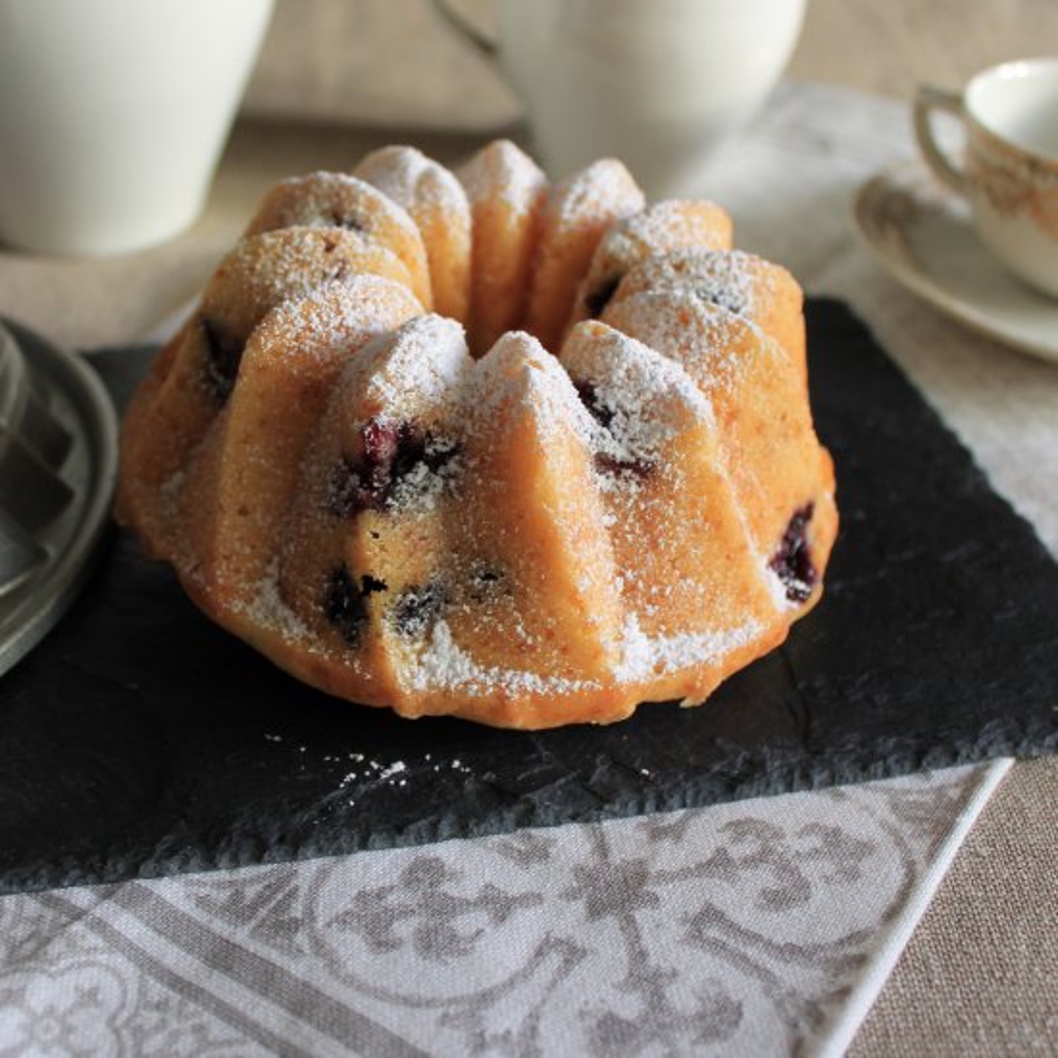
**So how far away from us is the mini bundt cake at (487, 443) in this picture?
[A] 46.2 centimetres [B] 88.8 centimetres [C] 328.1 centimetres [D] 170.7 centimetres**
[A]

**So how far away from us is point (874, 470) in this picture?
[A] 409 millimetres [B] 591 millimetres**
[B]

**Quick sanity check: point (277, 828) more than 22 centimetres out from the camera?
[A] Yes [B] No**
[A]

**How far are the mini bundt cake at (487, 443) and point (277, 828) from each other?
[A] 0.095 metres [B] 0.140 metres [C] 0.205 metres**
[A]

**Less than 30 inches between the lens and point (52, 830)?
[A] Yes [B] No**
[A]

